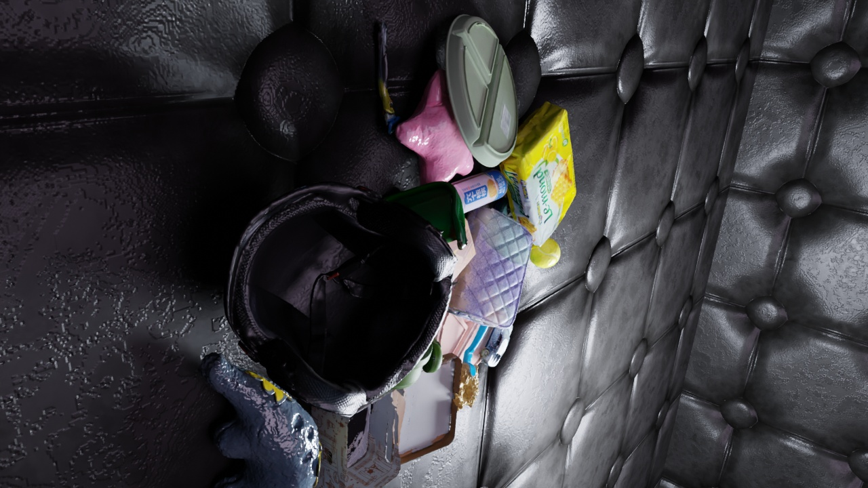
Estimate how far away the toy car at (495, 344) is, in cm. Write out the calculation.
Opposite edges: (510, 325), (491, 367)
Actual size: about 8.9 cm
Size in the image = sqrt((510 - 491)^2 + (367 - 325)^2) = 46 px
Focal length: about 620 px
Distance from the camera = focal length * actual size / size in the image = 620 * 8.9 / 46 = 120.0 cm
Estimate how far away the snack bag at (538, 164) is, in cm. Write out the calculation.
Opposite edges: (532, 113), (548, 239)
Actual size: about 23.1 cm
Size in the image = sqrt((548 - 532)^2 + (239 - 113)^2) = 127 px
Distance from the camera = focal length * actual size / size in the image = 620 * 23.1 / 127 = 112.8 cm
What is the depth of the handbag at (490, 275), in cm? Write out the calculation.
Opposite edges: (504, 214), (480, 323)
Actual size: about 19.6 cm
Size in the image = sqrt((504 - 480)^2 + (323 - 214)^2) = 112 px
Distance from the camera = focal length * actual size / size in the image = 620 * 19.6 / 112 = 108.5 cm
